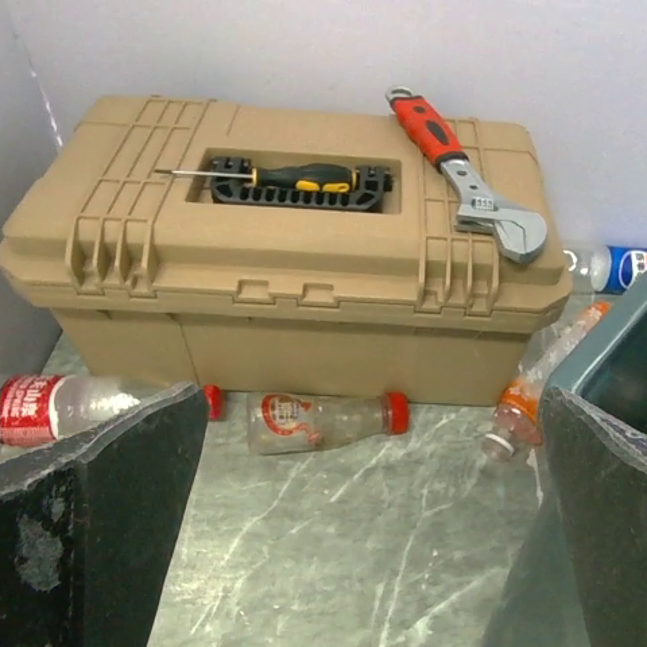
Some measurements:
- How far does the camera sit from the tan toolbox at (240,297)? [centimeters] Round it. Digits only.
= 44
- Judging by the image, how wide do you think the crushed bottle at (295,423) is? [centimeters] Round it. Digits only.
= 5
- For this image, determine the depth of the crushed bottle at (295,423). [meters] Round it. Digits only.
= 0.51
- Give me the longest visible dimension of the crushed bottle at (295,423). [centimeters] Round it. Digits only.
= 15
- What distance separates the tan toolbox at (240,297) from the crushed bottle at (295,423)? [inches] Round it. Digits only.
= 5
